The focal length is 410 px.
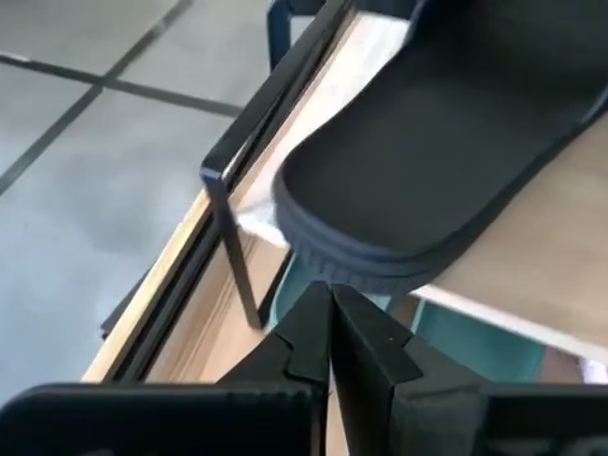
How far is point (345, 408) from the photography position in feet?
0.290

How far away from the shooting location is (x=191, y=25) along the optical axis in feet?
7.567

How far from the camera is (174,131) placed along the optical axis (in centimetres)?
178.6

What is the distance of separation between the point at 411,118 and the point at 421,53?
5.7 centimetres

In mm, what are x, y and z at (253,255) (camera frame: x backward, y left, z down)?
(-356, 44, 24)

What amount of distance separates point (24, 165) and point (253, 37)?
1301mm

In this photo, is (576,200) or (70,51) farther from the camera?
(70,51)

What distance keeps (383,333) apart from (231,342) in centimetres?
25.6

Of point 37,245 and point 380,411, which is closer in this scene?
point 380,411

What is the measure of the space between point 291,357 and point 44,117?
2235 mm

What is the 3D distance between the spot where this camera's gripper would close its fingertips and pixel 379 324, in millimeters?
31

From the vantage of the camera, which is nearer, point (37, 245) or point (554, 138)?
point (554, 138)

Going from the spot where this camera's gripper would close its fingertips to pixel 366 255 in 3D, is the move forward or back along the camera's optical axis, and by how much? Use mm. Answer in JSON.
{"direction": "forward", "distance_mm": 38}

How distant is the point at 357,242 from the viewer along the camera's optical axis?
0.487 ft

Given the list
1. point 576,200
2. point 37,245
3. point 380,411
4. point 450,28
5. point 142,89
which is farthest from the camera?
point 142,89

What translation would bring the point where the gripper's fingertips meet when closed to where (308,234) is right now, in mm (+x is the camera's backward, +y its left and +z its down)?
(-47, 7, -17)

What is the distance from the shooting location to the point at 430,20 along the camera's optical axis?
0.241m

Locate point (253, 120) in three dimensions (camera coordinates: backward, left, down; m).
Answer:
(-0.196, 0.024, -0.051)

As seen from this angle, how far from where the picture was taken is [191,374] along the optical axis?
0.977ft

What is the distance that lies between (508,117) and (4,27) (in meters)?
3.035

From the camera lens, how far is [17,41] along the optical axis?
2261 millimetres

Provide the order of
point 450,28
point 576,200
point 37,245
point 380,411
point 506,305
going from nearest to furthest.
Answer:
point 380,411, point 506,305, point 576,200, point 450,28, point 37,245

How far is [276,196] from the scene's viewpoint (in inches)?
6.52

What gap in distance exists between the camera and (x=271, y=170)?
0.214 meters

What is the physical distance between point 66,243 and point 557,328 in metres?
1.600

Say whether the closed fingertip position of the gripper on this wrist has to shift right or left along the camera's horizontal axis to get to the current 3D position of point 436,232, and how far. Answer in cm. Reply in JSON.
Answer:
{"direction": "right", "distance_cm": 4.1}

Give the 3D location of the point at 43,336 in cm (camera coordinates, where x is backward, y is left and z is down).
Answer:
(-124.6, 80.8, 33.6)
